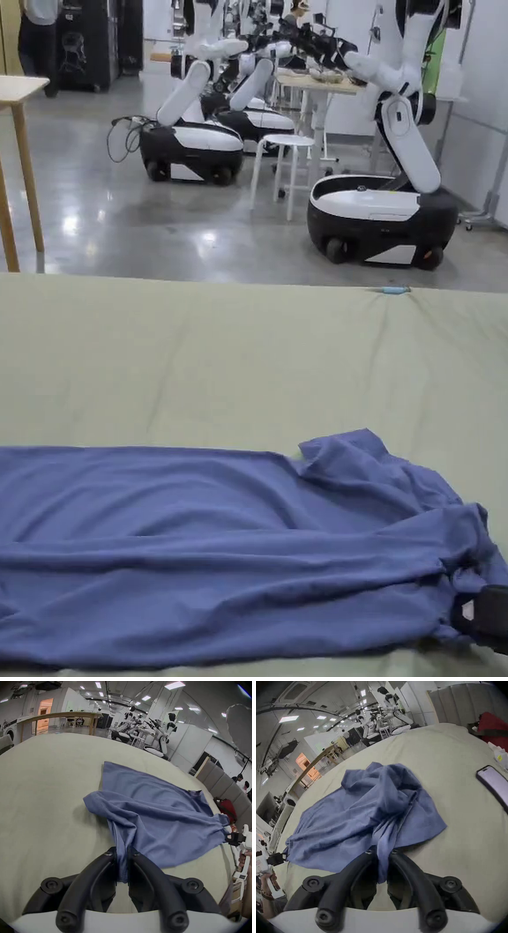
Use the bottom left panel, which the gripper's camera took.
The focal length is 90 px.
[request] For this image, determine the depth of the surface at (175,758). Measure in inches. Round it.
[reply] 105 in
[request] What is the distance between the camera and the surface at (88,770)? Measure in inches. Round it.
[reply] 9 in
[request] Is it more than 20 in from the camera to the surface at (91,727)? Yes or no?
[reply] yes
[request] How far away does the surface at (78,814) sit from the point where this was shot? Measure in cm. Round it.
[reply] 14 cm
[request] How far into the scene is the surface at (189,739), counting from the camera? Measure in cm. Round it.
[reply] 200 cm
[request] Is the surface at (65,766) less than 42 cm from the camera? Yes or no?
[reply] yes
